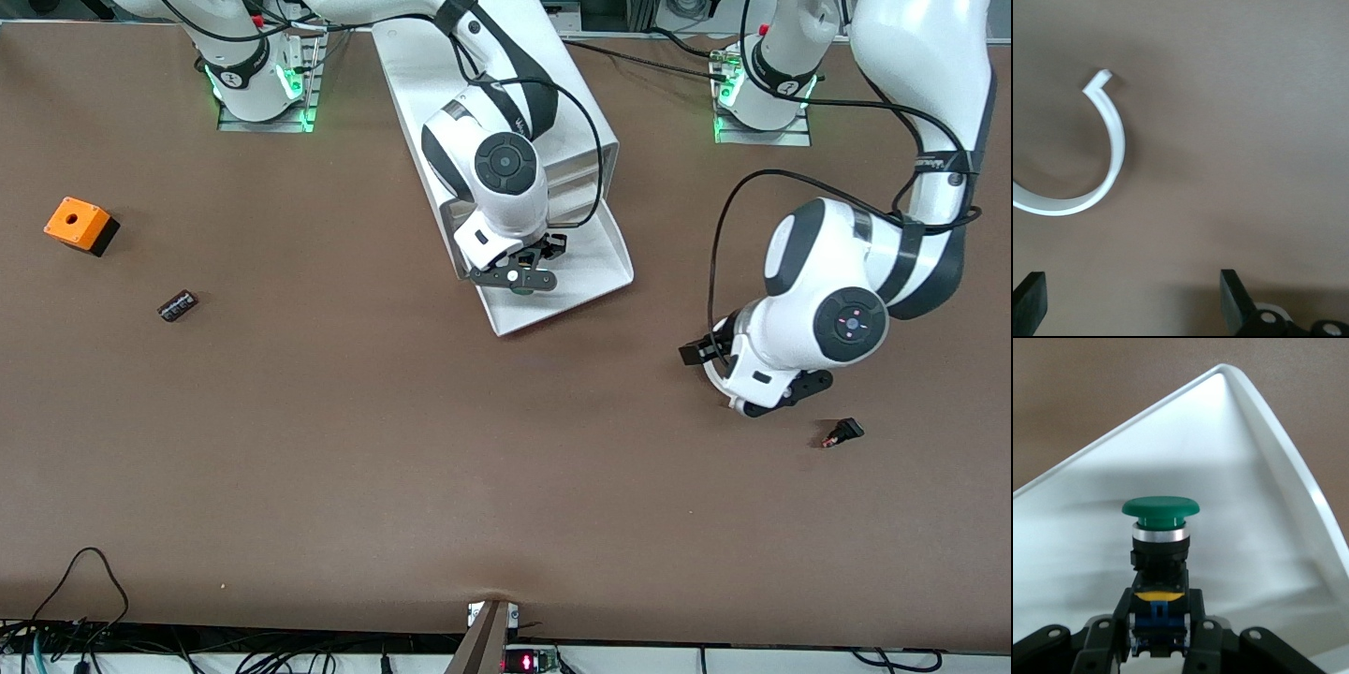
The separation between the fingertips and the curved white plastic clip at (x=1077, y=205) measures 17 cm.
